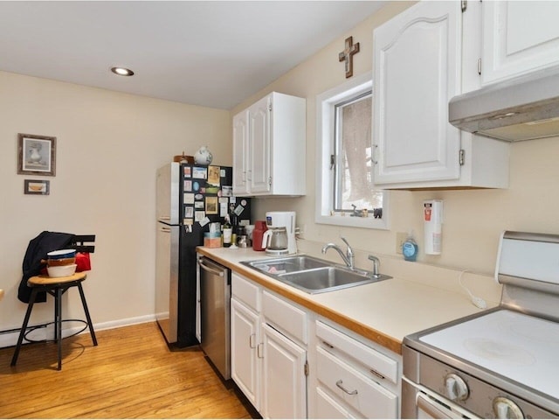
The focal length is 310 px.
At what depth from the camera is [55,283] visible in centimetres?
232

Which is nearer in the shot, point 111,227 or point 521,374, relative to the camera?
point 521,374

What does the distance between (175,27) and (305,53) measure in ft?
3.03

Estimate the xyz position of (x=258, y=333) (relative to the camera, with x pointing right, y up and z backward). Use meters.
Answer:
(-0.12, -0.68, -1.69)

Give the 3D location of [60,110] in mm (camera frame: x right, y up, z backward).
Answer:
(-2018, 914, -2828)

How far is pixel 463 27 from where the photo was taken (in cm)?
106

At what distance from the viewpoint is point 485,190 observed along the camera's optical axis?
128cm

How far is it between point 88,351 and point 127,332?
1.29 feet

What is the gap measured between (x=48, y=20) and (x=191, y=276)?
2.02m

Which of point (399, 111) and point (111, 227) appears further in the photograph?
point (111, 227)

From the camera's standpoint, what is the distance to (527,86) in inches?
30.0

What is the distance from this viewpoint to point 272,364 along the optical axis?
1549 millimetres

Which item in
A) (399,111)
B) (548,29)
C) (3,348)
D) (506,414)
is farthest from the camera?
(3,348)

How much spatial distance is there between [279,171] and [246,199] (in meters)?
0.91

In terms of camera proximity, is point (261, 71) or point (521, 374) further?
point (261, 71)

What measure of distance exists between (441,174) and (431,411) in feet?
2.49

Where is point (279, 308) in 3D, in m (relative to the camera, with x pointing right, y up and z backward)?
(0.00, -0.48, -1.48)

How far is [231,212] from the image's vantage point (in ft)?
9.63

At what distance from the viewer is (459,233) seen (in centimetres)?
138

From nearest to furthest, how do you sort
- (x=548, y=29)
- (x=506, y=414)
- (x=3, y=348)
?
(x=506, y=414), (x=548, y=29), (x=3, y=348)

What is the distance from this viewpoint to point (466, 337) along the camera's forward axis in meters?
0.90

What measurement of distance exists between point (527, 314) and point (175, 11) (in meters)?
2.25

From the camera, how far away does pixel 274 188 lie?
7.39 feet
